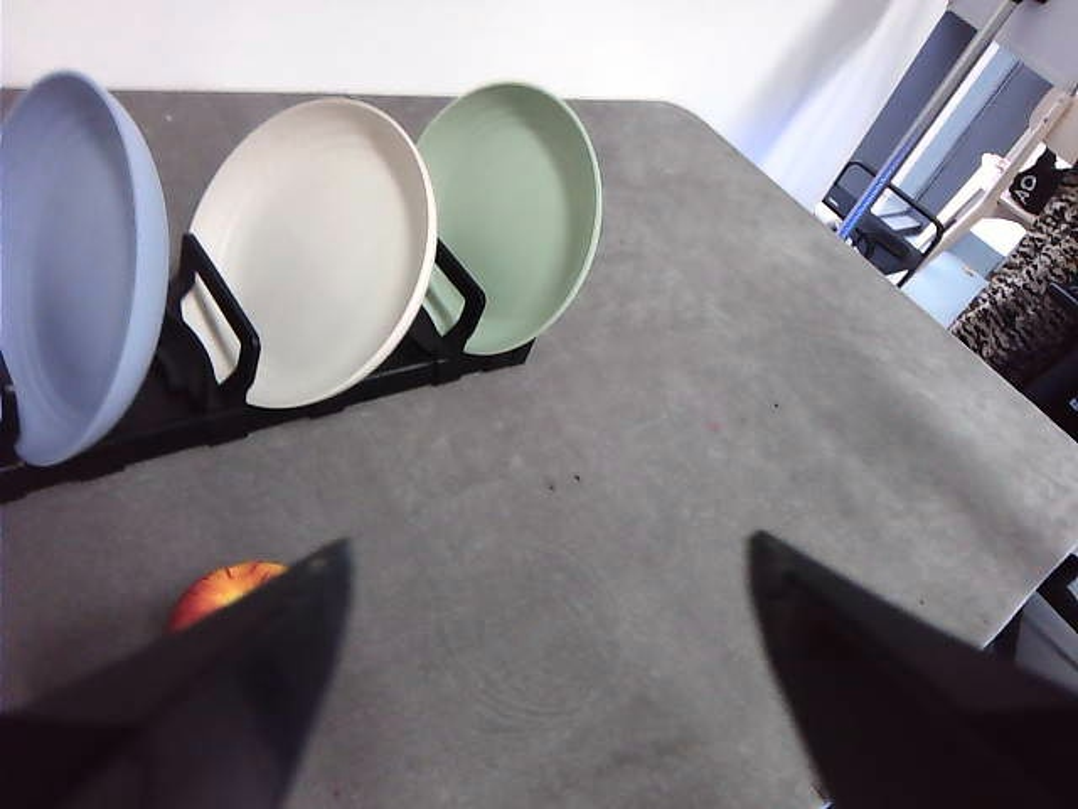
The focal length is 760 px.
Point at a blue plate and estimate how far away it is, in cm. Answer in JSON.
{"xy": [68, 253], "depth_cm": 43.2}
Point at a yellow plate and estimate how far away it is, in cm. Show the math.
Position in the image: (312, 251)
Opposite edges: (238, 399), (382, 111)
Size in the image = sqrt((382 - 238)^2 + (399 - 111)^2) = 322 px
Physical size: about 20.0 cm
Distance from the camera = focal length * physical size / size in the image = 760 * 20.0 / 322 = 47.2 cm
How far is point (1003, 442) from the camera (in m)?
0.808
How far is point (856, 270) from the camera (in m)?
0.971
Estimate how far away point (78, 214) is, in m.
0.422
